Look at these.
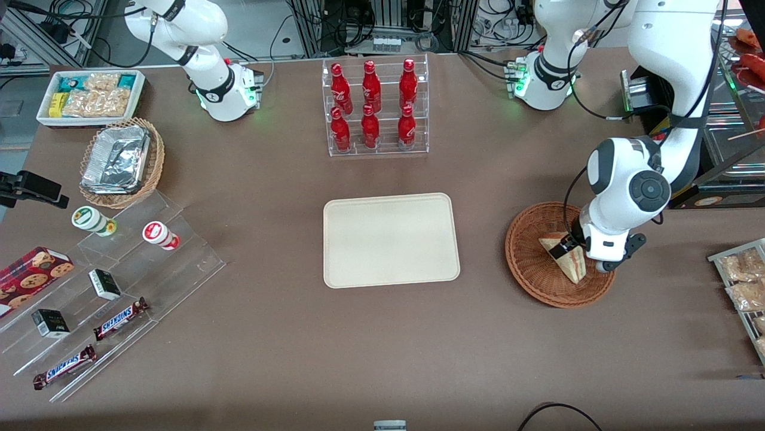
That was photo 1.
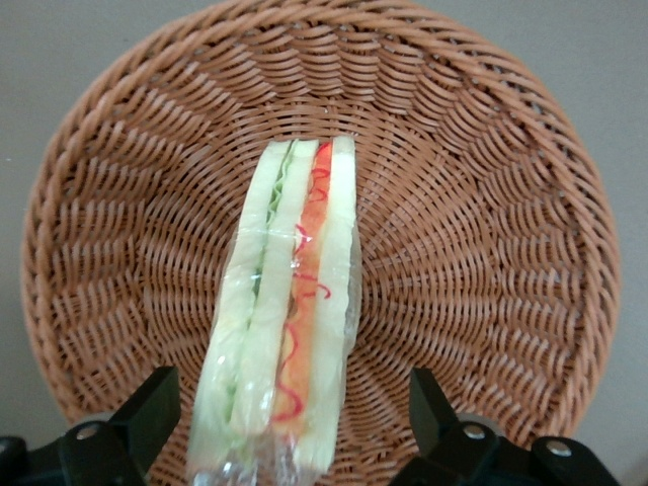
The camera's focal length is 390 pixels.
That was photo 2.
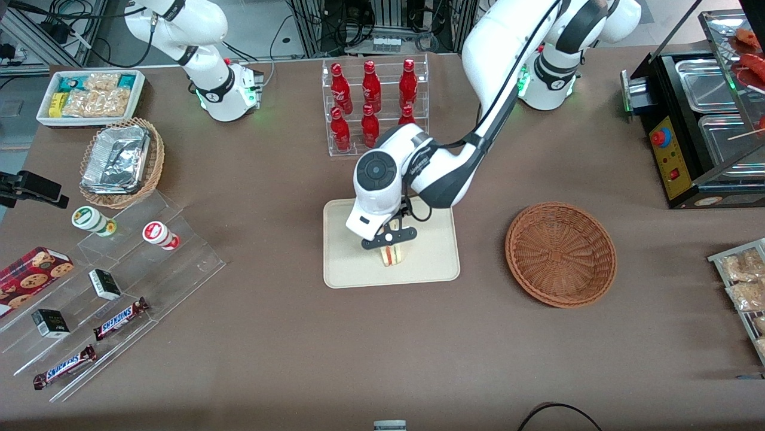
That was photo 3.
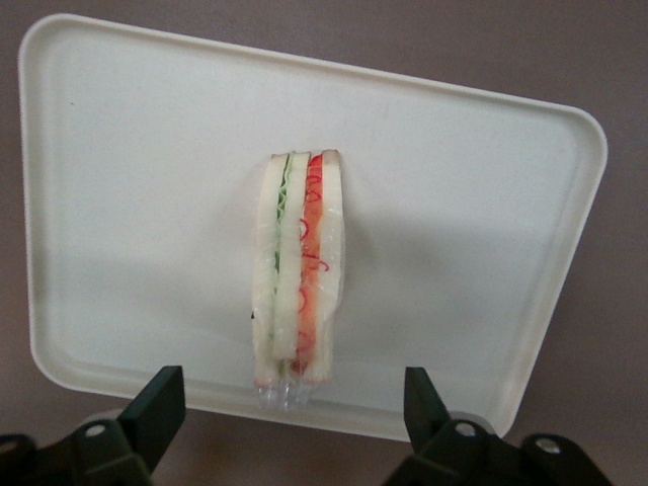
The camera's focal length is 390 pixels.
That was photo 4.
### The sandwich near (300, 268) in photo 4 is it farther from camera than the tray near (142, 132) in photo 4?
no

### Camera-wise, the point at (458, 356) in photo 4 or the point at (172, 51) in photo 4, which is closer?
point at (172, 51) in photo 4

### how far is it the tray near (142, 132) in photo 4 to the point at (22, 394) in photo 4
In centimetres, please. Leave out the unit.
24.3

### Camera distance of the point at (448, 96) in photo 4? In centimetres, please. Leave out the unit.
25.5

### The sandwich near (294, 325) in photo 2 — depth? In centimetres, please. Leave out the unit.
14.4

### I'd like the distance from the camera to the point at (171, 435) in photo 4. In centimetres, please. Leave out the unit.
13.6

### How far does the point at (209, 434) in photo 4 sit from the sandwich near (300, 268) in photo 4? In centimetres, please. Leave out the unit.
20.9

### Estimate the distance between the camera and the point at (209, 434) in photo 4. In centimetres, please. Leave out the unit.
33.0

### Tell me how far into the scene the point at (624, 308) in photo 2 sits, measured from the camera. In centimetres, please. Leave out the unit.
24.6

